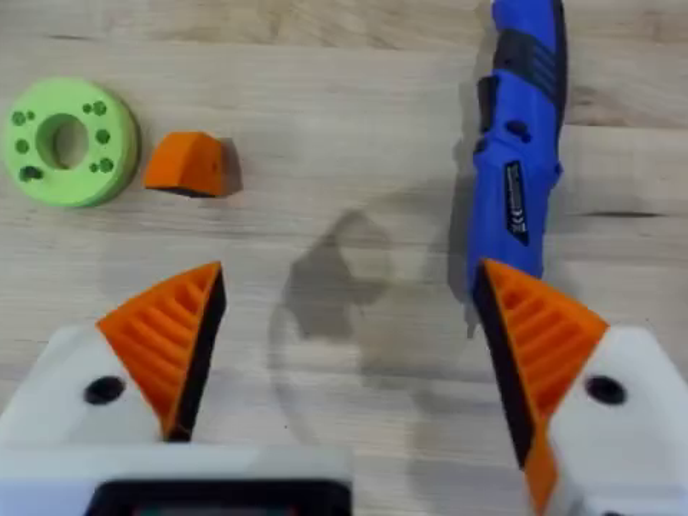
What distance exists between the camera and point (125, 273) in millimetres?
377

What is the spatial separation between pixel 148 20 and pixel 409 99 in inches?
7.58

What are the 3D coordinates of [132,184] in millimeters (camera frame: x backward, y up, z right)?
(-374, 53, -151)

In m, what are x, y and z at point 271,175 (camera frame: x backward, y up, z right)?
(-0.368, 0.058, -0.051)

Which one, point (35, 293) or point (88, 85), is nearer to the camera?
point (88, 85)

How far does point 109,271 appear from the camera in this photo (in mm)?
378

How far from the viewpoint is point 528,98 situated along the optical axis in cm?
31.9

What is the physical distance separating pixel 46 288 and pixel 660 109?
447 mm

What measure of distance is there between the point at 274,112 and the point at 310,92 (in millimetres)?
29

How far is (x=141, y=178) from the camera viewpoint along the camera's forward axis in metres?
0.373

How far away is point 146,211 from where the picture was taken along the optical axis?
374 millimetres

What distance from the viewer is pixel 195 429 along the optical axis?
0.382 m

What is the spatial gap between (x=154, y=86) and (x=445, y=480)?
347mm

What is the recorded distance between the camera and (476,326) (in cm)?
36.5

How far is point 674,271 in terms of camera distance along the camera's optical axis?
0.357 metres

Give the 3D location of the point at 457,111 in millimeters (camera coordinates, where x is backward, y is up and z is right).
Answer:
(-359, 101, 78)

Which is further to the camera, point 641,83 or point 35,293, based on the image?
point 35,293

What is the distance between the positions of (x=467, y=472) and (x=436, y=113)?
0.251 m

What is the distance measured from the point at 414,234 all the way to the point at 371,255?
0.033 metres

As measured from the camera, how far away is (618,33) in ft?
1.151
